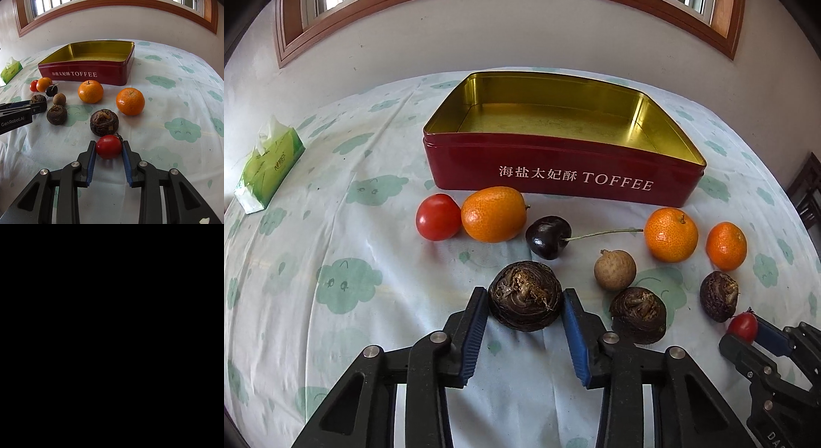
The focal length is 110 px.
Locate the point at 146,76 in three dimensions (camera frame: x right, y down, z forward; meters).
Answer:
(0.080, -0.081, 0.224)

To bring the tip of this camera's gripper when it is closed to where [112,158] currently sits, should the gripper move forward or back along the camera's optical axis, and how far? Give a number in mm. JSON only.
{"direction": "back", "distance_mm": 20}

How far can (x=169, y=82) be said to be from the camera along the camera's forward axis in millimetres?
212

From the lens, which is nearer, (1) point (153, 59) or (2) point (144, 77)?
(2) point (144, 77)

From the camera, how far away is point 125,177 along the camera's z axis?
10.3cm

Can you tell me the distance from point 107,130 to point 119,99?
4.6cm

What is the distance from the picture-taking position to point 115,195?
89mm

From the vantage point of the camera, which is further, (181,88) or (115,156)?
(181,88)

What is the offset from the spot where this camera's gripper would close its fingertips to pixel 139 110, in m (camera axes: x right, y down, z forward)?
(0.040, -0.044, 0.015)

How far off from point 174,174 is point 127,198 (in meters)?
0.064

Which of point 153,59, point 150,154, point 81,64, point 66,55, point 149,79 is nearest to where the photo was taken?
point 150,154

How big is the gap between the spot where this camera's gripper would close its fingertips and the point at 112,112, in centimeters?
4.4

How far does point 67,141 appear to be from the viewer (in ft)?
0.436

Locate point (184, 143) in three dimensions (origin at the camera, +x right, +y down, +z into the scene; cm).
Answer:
(10.5, 4.4, 12.2)

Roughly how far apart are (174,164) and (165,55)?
38.9 centimetres

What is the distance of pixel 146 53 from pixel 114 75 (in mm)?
231

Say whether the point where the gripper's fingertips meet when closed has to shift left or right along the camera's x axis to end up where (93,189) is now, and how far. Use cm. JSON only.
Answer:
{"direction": "left", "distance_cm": 1.8}

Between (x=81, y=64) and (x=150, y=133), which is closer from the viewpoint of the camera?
(x=150, y=133)

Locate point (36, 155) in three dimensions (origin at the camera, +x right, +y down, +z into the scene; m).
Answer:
(-0.111, 0.063, 0.117)

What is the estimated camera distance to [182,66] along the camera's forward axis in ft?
0.911

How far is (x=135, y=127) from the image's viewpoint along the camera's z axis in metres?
0.143

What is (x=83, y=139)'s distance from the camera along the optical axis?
5.33 inches

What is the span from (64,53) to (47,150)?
0.336 metres

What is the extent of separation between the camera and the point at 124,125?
14.6 cm

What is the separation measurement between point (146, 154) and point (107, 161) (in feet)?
0.160

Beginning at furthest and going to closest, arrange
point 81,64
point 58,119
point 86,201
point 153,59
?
point 153,59 > point 81,64 > point 58,119 > point 86,201

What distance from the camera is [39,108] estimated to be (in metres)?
0.152
